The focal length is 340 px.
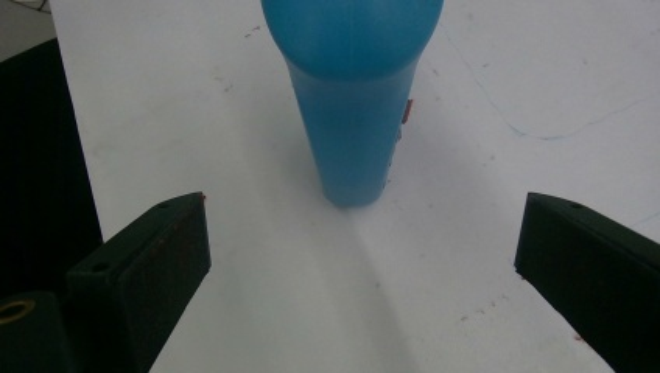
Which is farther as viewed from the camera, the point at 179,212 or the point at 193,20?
the point at 193,20

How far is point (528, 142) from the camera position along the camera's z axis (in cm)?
24.3

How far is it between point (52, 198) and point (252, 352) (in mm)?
273

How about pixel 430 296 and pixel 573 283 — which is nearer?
pixel 573 283

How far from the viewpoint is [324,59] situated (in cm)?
8.8

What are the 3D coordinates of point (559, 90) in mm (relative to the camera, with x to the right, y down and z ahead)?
(174, -72, 254)

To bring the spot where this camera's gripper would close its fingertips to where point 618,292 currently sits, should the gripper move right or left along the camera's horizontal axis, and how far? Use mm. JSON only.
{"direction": "right", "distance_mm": 47}

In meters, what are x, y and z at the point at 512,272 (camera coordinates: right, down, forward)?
(0.119, 0.056, 0.219)

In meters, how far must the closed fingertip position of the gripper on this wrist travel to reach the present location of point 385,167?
0.062

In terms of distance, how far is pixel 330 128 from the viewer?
121 millimetres

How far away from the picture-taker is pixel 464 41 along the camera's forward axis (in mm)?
270

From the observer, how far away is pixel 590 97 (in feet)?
0.822

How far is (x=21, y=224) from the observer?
0.328m

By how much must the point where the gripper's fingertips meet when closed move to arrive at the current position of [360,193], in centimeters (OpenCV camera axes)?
(0.9, -0.2, 8.4)

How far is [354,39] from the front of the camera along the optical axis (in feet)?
0.278

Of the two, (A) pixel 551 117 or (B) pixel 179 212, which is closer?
(B) pixel 179 212

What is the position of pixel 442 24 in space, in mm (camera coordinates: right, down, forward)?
(93, -133, 275)

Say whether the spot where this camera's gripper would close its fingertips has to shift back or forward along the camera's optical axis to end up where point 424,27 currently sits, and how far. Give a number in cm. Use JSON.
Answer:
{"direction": "back", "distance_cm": 2.5}

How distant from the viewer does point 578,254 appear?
0.074 m

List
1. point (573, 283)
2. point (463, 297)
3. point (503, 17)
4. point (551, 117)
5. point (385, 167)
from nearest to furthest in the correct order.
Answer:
point (573, 283) < point (385, 167) < point (463, 297) < point (551, 117) < point (503, 17)

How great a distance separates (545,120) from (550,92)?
0.025m

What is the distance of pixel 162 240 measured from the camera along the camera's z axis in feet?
0.235

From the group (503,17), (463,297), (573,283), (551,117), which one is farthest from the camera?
(503,17)

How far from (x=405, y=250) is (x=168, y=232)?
0.585 feet

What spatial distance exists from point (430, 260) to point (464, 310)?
3.7 centimetres

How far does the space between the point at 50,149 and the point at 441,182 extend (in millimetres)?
385

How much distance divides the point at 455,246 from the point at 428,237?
1.8cm
